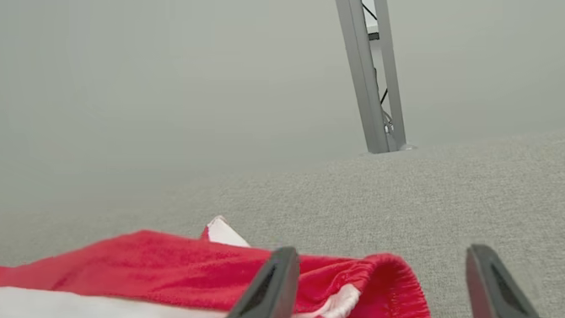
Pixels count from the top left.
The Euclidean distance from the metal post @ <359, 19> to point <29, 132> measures 61.2 cm.
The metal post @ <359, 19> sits 62.6 cm from the camera.
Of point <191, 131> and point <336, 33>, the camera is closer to point <336, 33>.
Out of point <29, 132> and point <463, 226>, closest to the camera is point <463, 226>.
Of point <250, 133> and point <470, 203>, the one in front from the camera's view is point <470, 203>.
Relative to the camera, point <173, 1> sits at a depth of 68.4 cm.
